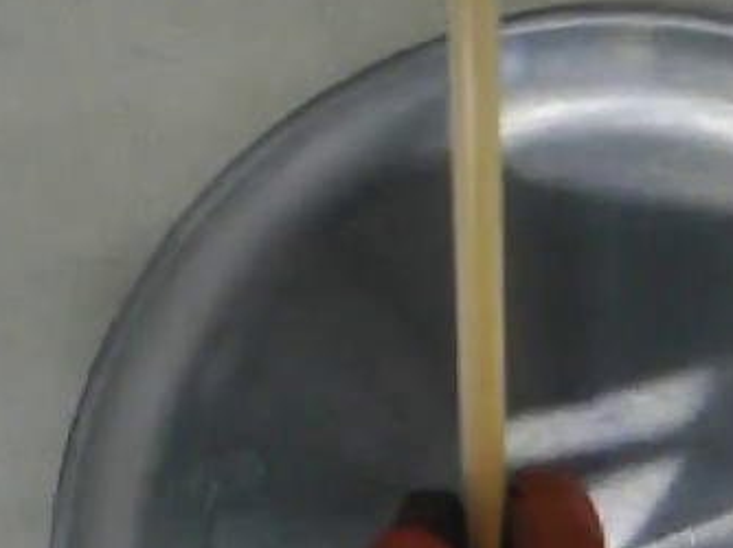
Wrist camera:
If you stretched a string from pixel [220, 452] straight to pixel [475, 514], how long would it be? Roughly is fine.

17 cm

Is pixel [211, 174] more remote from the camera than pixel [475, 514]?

yes

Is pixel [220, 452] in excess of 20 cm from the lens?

yes

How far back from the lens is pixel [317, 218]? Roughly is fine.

26 cm

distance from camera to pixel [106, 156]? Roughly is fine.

28 cm

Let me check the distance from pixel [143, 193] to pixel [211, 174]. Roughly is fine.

2 cm

